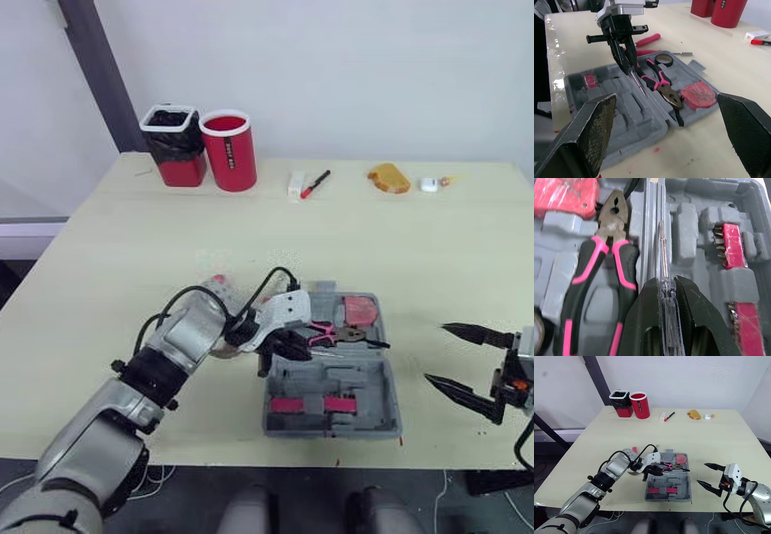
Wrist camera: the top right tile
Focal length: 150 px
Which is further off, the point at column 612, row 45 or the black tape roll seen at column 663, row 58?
The black tape roll seen at column 663, row 58, by depth.
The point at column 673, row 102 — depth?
The point at column 673, row 102 sits about 24.9 cm away.
